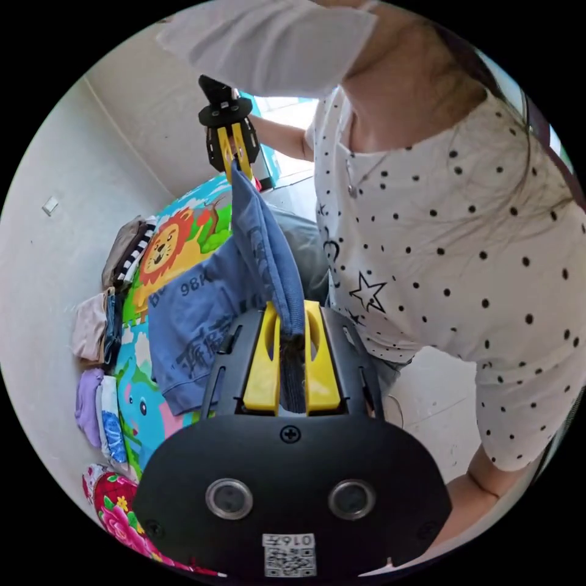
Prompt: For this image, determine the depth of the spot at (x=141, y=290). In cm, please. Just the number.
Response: 54.3

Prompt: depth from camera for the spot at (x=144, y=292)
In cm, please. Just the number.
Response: 53.1

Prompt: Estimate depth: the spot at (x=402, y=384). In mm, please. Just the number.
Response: 723

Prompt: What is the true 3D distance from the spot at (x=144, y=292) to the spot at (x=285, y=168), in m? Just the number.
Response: 1.788

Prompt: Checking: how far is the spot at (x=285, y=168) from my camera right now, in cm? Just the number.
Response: 155.9

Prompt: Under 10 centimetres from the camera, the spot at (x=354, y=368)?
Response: yes

